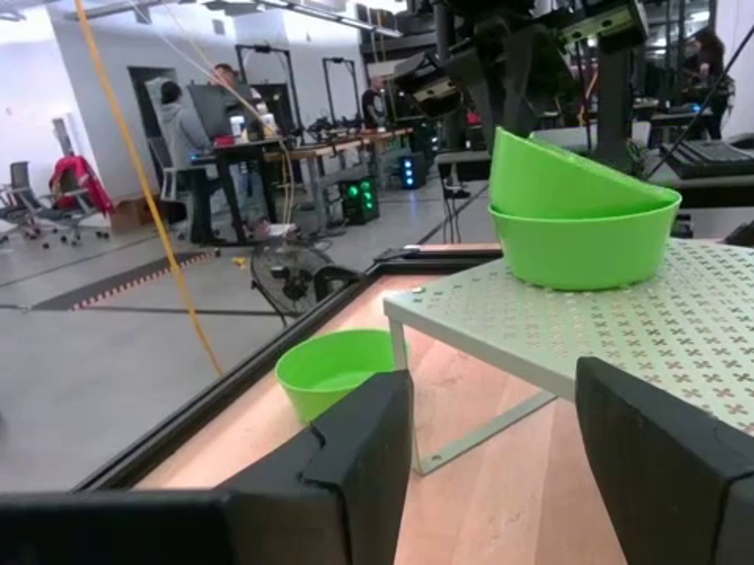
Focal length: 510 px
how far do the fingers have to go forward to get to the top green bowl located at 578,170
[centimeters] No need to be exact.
20
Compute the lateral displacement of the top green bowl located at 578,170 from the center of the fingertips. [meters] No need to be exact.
0.07 to the right
